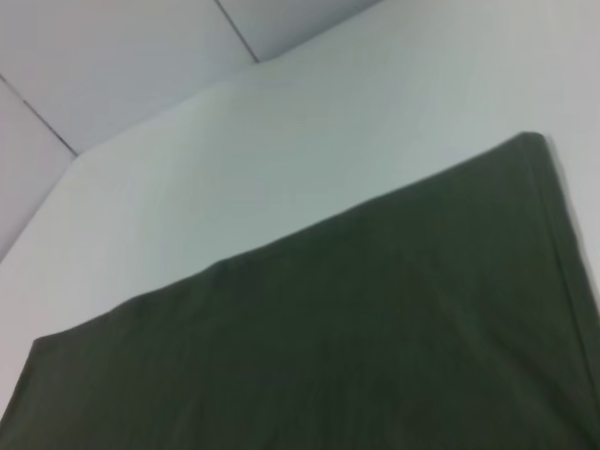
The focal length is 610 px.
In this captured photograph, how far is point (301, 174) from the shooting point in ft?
1.989

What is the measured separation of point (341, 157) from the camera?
23.08 inches

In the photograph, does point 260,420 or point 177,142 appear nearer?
point 260,420

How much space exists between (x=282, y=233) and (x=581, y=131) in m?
0.252

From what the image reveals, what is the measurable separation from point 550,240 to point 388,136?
8.88 inches

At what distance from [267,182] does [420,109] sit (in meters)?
0.172

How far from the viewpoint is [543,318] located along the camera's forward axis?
13.20 inches

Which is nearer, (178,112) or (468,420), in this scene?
(468,420)

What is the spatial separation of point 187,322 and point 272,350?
116 millimetres

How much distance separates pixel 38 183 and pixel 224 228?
0.544m

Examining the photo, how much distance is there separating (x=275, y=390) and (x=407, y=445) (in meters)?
0.110

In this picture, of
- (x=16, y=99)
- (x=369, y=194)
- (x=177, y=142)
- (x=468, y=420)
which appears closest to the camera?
(x=468, y=420)

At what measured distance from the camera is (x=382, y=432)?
1.109ft

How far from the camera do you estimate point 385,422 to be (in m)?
0.342

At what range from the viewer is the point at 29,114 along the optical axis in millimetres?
1023

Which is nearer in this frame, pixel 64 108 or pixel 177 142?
pixel 177 142

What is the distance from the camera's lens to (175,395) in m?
0.461

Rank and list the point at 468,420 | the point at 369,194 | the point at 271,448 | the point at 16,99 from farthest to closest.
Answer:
1. the point at 16,99
2. the point at 369,194
3. the point at 271,448
4. the point at 468,420

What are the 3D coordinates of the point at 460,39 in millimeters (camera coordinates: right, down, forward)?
(162, -188, 627)

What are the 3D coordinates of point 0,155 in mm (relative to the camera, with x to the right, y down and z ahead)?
(-469, -108, 969)

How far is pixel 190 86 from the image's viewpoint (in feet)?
3.184

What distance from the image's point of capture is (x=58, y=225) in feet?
2.952

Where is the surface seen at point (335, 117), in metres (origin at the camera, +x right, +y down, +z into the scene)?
(0.039, -0.116, 0.658)
